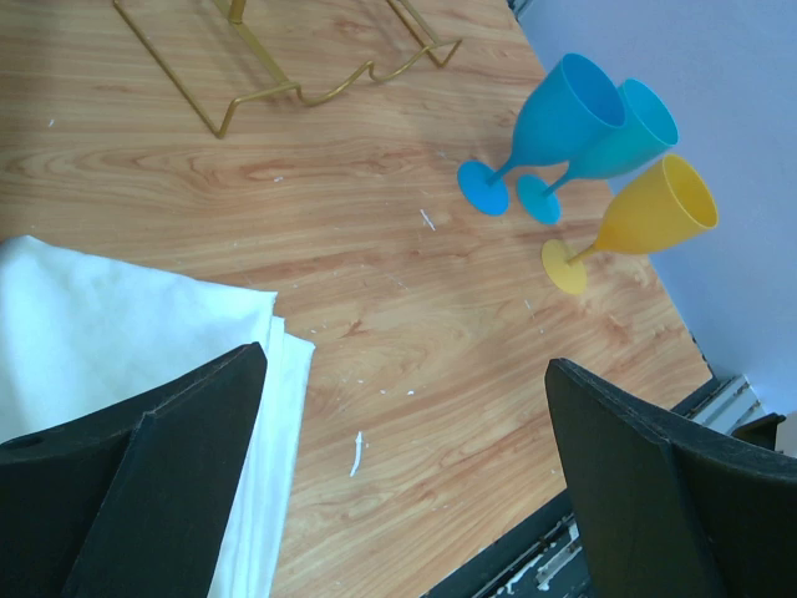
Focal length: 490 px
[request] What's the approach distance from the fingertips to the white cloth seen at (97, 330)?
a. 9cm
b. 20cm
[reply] a.
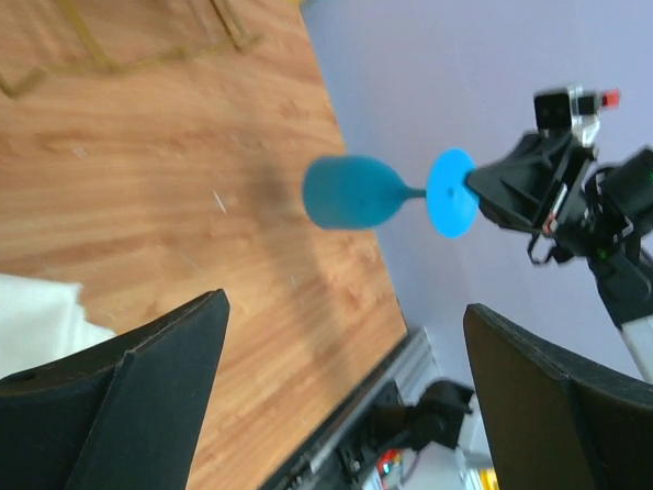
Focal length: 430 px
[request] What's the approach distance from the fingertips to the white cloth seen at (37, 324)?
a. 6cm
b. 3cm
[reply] a.
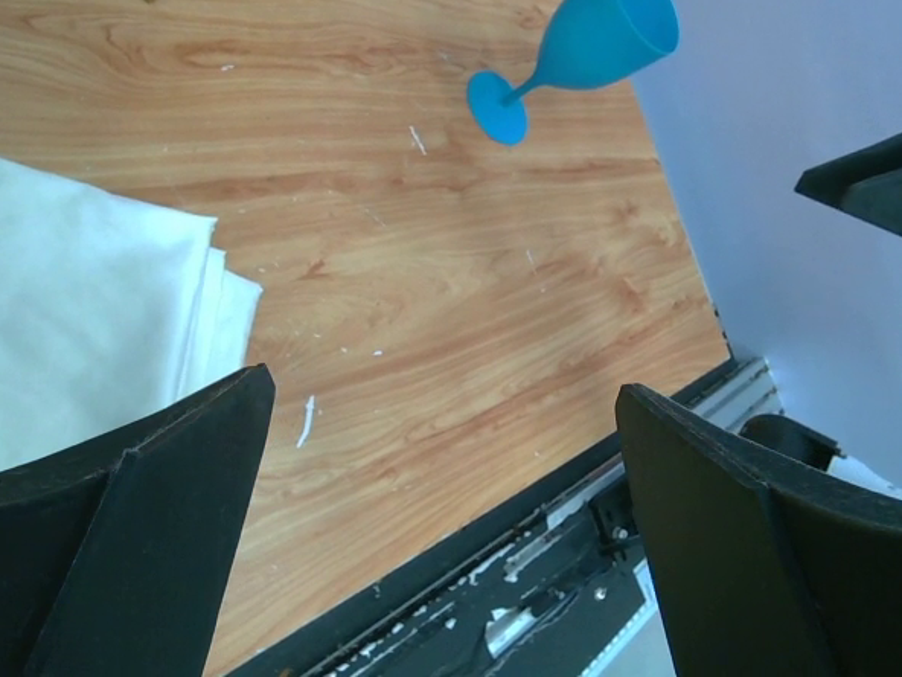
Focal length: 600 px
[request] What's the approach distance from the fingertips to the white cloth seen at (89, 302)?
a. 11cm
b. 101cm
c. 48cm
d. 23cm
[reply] a.
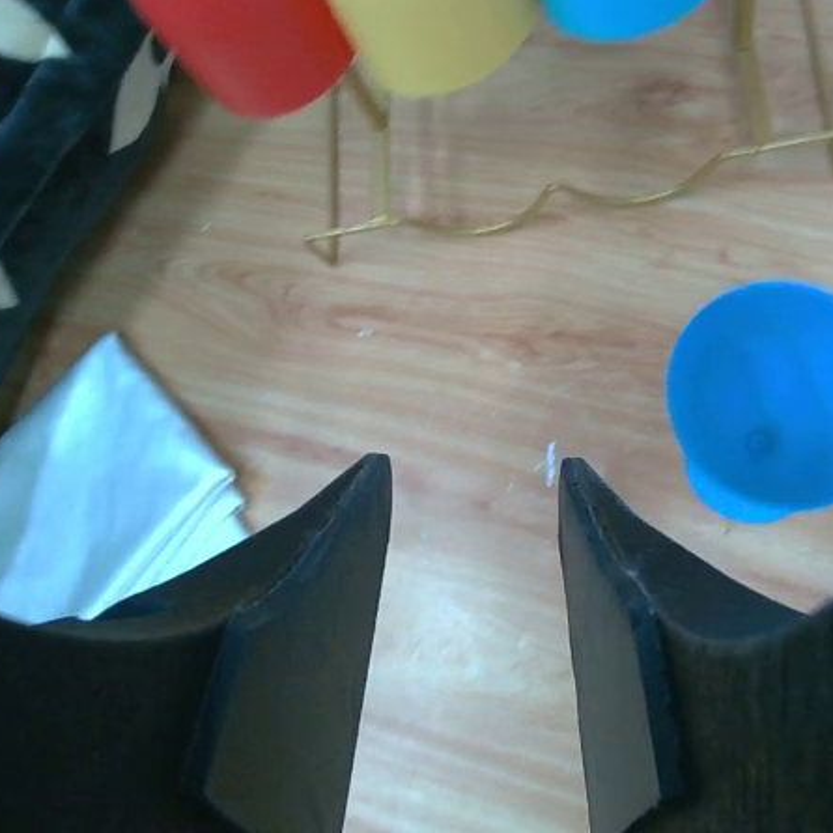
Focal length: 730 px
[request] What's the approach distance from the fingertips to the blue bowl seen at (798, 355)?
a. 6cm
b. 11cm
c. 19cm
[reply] b.
